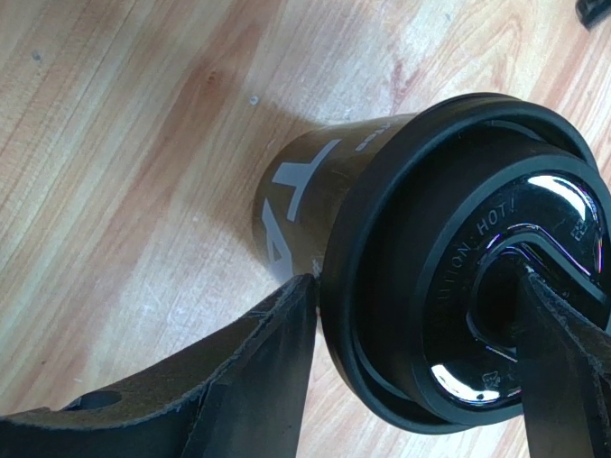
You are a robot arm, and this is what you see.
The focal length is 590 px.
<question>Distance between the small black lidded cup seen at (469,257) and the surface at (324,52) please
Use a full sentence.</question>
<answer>The distance of the small black lidded cup seen at (469,257) from the surface at (324,52) is about 4.8 inches.</answer>
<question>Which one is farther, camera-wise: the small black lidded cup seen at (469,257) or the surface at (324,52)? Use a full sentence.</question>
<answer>Of the pair the small black lidded cup seen at (469,257) and the surface at (324,52), the one farther out is the surface at (324,52).</answer>
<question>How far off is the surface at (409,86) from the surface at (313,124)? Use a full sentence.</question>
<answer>From the surface at (313,124) to the surface at (409,86) it is 1.8 inches.</answer>
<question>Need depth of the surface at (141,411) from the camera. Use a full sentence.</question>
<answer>The estimated depth of the surface at (141,411) from the camera is 2.9 inches.</answer>
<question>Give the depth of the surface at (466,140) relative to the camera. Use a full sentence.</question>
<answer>The surface at (466,140) appears at a camera distance of 5.1 inches.</answer>
